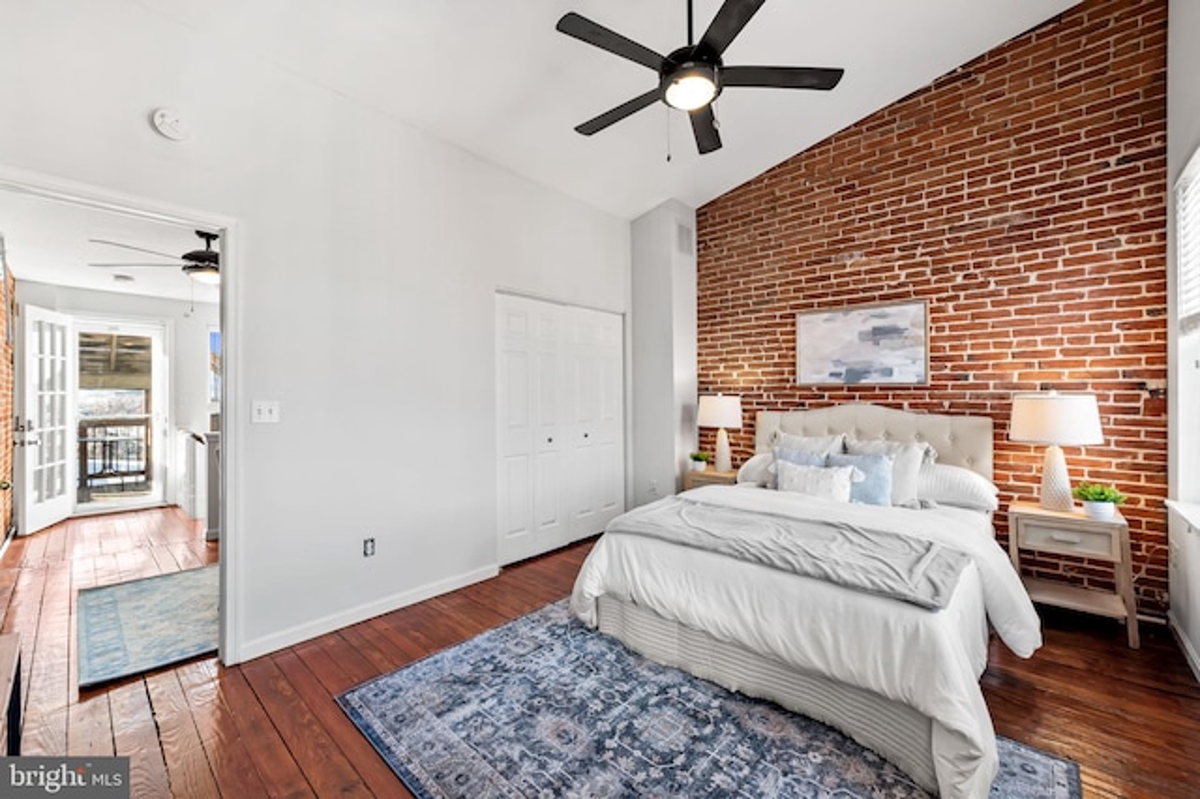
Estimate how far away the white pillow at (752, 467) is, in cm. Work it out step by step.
Edges: (737, 471), (773, 470)
True size ≈ 26.6 cm
Size in pixels = √((773 − 737)² + (471 − 470)²) = 36 px
Focal length ≈ 520 px
Distance from the camera = focal length × true size / size in pixels = 520 × 26.6 / 36 = 384.2 cm
